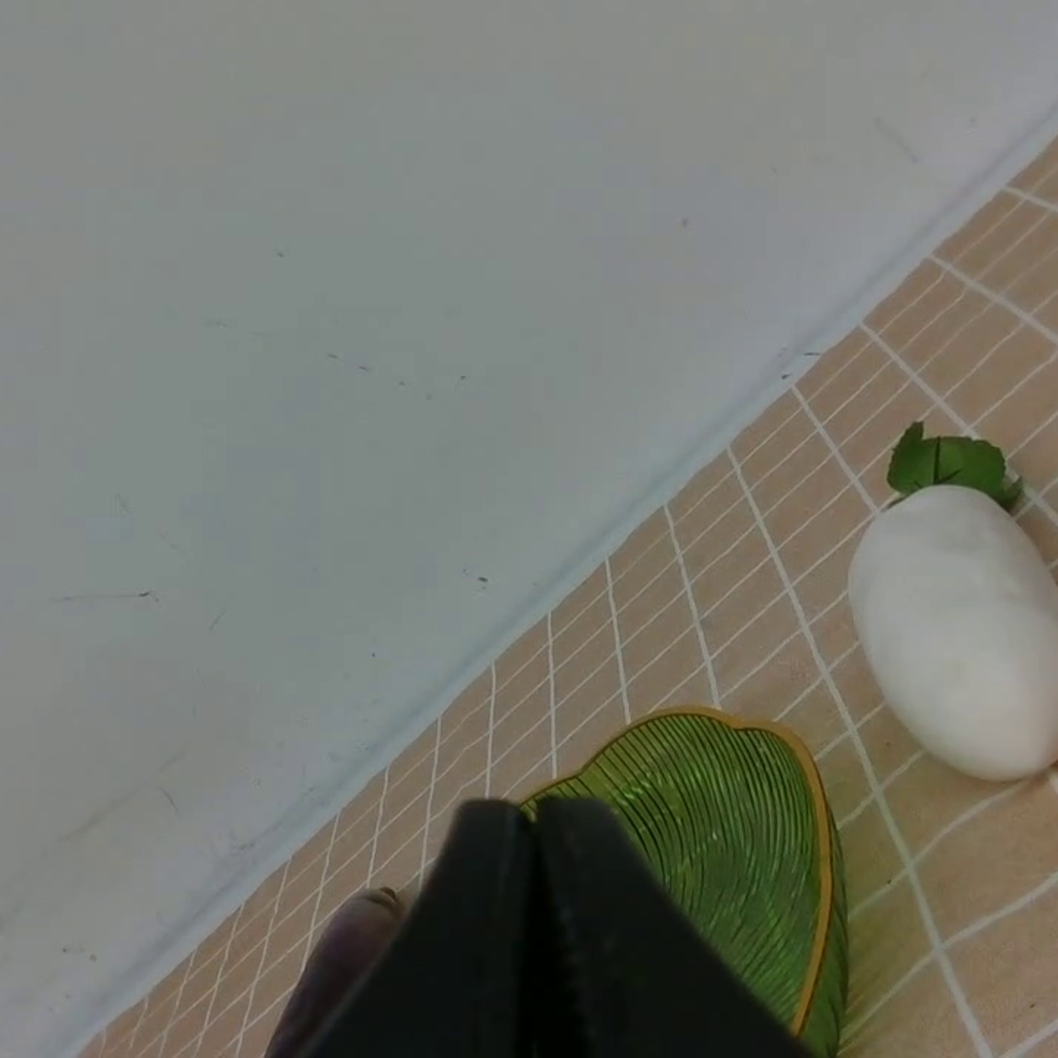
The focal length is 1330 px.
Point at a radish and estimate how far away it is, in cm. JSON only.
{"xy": [954, 597], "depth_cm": 37.2}
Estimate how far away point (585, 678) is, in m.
0.670
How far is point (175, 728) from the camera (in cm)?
84.4
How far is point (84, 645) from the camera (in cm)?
81.9
